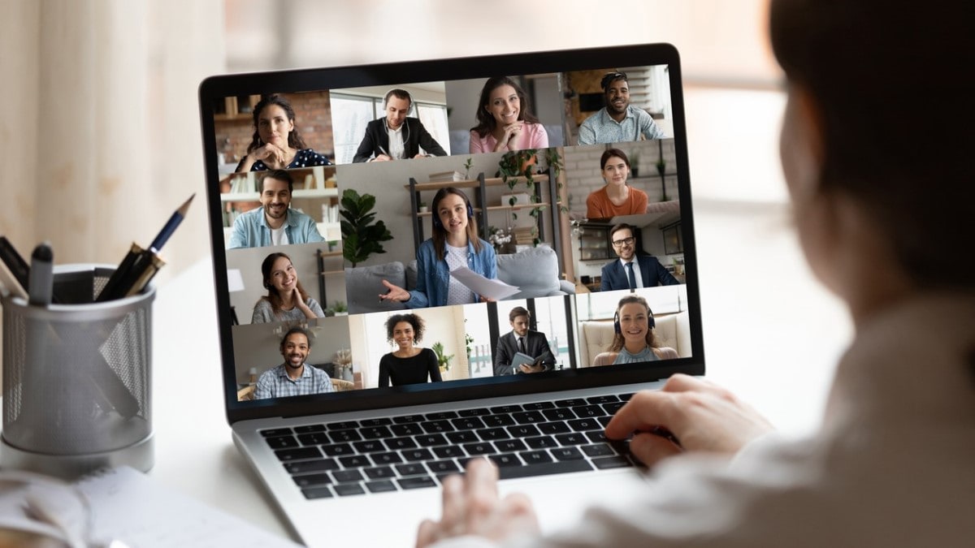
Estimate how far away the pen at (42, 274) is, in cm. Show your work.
Opposite edges: (42, 242), (40, 306)
Real size across the line of sight ≈ 3.5 cm
Size in the image = √((42 - 40)² + (306 - 242)²) = 64 px
Focal length ≈ 2040 px
Depth = focal length · real size / size in the image = 2040 · 3.5 / 64 = 111.6 cm
